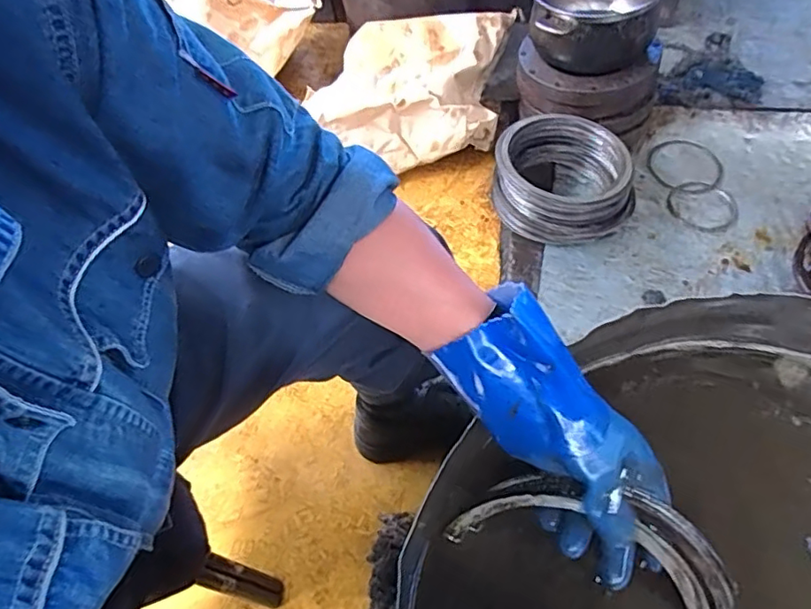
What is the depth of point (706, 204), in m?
1.054
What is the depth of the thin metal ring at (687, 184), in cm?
111.4
